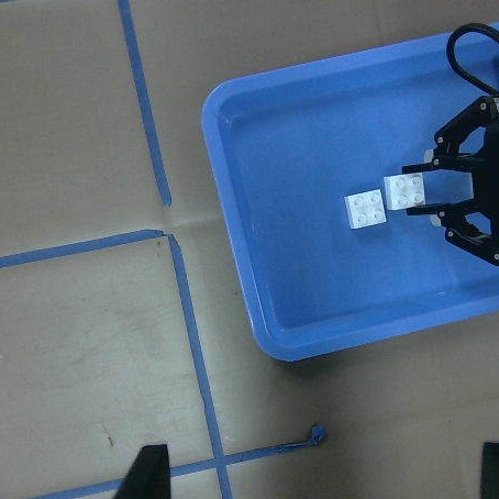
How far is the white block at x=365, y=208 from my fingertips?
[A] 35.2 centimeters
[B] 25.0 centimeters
A
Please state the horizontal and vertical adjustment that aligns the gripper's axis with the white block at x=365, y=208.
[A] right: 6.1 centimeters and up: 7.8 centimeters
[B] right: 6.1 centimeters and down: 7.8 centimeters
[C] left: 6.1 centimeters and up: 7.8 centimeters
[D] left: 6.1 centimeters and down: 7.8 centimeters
A
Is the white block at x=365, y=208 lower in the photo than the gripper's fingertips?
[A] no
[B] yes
A
